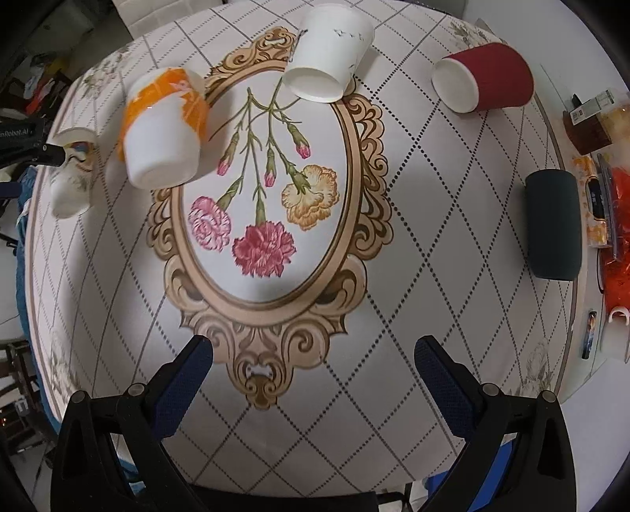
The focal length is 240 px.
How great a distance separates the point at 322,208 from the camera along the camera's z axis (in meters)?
0.187

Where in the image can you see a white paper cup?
(328, 49)

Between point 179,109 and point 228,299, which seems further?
point 228,299

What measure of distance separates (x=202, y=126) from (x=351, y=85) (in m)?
0.143

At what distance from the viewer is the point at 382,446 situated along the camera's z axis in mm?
186

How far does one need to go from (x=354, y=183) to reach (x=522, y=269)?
0.661ft

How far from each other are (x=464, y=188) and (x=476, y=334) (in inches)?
5.45

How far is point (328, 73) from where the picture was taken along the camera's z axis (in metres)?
0.139

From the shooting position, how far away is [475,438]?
4.1 cm

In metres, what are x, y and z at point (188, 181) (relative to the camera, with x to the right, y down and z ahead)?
(-0.112, -0.076, 0.186)

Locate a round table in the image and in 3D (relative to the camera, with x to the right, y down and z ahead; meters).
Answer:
[393, 414], at (0.075, 0.136, 0.187)

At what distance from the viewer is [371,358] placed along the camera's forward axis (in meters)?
0.187

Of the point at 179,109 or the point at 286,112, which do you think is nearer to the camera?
the point at 179,109

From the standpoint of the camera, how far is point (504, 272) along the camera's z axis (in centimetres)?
18.7

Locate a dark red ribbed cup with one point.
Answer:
(486,81)

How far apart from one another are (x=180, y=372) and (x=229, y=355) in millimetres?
121

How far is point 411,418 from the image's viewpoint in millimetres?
187

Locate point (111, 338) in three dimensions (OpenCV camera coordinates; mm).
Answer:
(-218, 77, 185)

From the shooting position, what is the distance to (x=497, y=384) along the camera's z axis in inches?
7.37

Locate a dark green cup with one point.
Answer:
(554, 227)

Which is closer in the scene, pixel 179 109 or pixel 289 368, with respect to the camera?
pixel 179 109

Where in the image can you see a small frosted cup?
(72,173)

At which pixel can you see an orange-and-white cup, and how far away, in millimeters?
(163, 128), 124 millimeters
